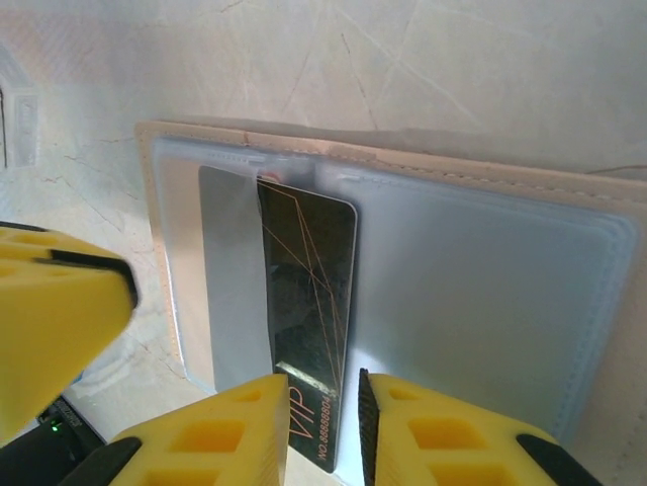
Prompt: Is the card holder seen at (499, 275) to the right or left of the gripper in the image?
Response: Right

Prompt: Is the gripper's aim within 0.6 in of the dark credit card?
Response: Nope

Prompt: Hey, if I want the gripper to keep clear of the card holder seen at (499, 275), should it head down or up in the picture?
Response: Down

